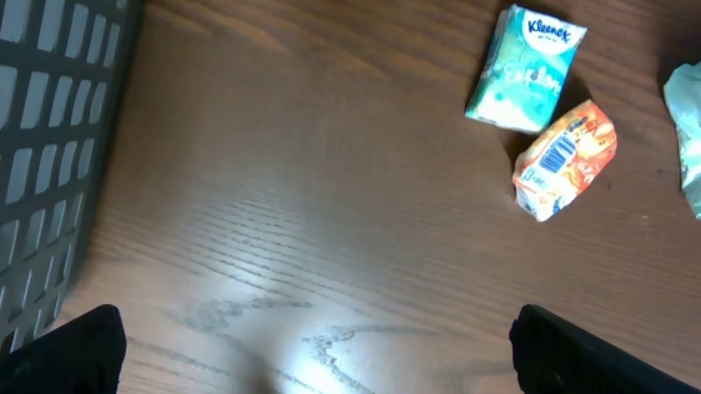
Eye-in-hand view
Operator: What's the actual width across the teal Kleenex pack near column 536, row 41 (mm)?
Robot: The teal Kleenex pack near column 536, row 41: about 50 mm.
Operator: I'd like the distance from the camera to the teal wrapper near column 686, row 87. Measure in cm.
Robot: Approximately 27.3 cm.
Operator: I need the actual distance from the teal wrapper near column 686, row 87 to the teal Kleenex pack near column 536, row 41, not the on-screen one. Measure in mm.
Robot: About 115 mm, straight-line.
